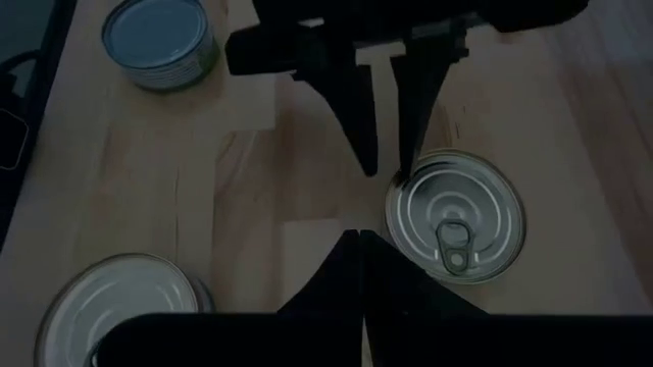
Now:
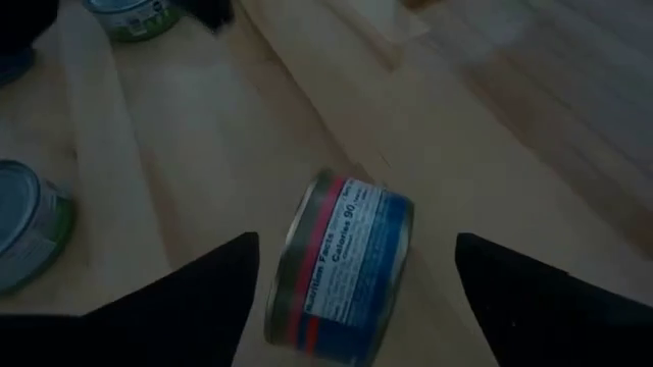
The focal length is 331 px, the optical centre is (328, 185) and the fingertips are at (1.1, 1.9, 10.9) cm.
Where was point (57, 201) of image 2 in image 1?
[212, 41]
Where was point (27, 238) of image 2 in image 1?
[190, 57]
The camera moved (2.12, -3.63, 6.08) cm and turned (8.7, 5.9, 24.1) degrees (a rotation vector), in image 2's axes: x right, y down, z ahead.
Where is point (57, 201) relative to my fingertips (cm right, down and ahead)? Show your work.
Match in image 1: (212, 41)
Lens distortion: small
With the camera's turn undone = (212, 41) rotated by (-8.7, -5.9, -24.1) degrees = (139, 157)
Disparity in x = 139 − 57 = 82 px
Pixels from centre = 139 − 328 = -189 px
Depth = (focal length × move right − pixels from centre × move ahead) ÷ disparity = (331 × 2.12 − (-189) × 6.08) ÷ 82 = (701.72 − (-1149.12)) ÷ 82 = 1850.84 ÷ 82 = 22.6 cm
Right of the camera ≈ -18.8 cm
Down from the camera ≈ 1.1 cm
Offset = (right, down, depth) − fingertips = (-18.8, 1.1, 22.6) − (1.1, 1.9, 10.9) = (-19.9, -0.8, 11.7) cm
Between the fingers? no
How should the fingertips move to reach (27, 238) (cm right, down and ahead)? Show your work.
Match in image 1: (190, 57)
Lens distortion: small
With the camera's turn undone = (190, 57) rotated by (-8.7, -5.9, -24.1) degrees = (123, 180)
Disparity in x = 123 − 27 = 96 px
Pixels from centre = 123 − 328 = -205 px
Depth = (focal length × move right − pixels from centre × move ahead) ÷ disparity = (331 × 2.12 − (-205) × 6.08) ÷ 96 = (701.72 − (-1246.4)) ÷ 96 = 1948.12 ÷ 96 = 20.3 cm
Right of the camera ≈ -18.8 cm
Down from the camera ≈ 3.3 cm
Offset = (right, down, depth) − fingertips = (-18.8, 3.3, 20.3) − (1.1, 1.9, 10.9) = (-19.9, 1.4, 9.4) cm
Between the fingers? no
